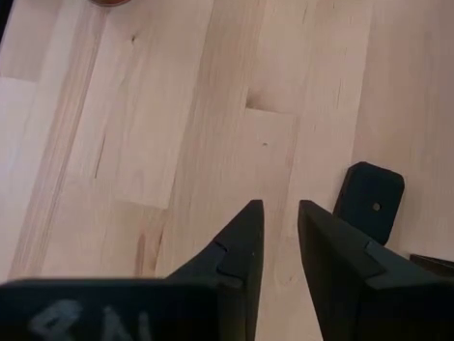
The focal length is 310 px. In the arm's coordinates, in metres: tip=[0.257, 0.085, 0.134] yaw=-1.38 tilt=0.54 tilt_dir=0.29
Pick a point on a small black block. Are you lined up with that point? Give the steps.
Small black block: at (373, 186)
Going straight down, the gripper lands at: (276, 220)
Offset right in the image ≈ 0.074 m
Offset up in the image ≈ 0.024 m
Image right, in the arm's axes = (cos(yaw), sin(yaw)) = (cos(-1.38), sin(-1.38)) = (0.190, -0.982)
Image up, in the arm's axes = (-sin(yaw), cos(yaw)) = (0.982, 0.190)
Move = offset right × image right + offset up × image up = 0.074 × (0.190, -0.982) + 0.024 × (0.982, 0.190) = (0.038, -0.068) m
New position = tip + move = (0.257, 0.085) + (0.038, -0.068) = (0.295, 0.017) m
Length of the move = √(0.038² + (-0.068)²) = 0.078 m
Lined up (within 0.02 m)? 0.078 ≥ 0.02, so no
